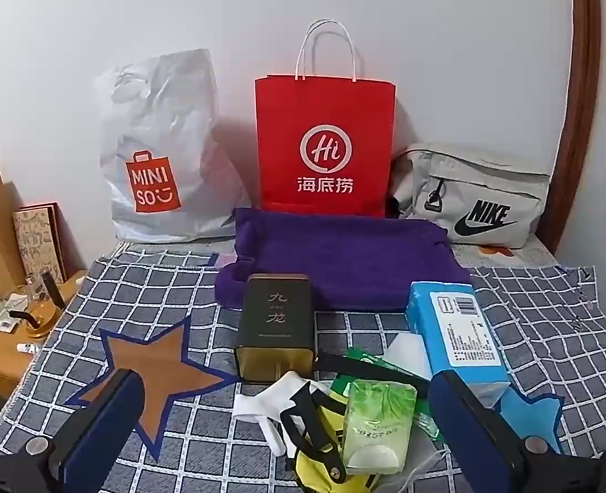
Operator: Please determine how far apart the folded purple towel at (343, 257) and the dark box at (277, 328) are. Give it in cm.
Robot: roughly 24.6 cm
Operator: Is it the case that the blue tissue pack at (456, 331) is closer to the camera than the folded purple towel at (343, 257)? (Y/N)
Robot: Y
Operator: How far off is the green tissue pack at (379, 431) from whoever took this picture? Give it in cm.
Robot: roughly 23.3 cm
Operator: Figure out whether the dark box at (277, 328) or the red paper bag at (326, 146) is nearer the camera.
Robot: the dark box
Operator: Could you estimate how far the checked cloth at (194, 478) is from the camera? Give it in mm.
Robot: roughly 245 mm
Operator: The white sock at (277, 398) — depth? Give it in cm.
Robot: roughly 29.6 cm
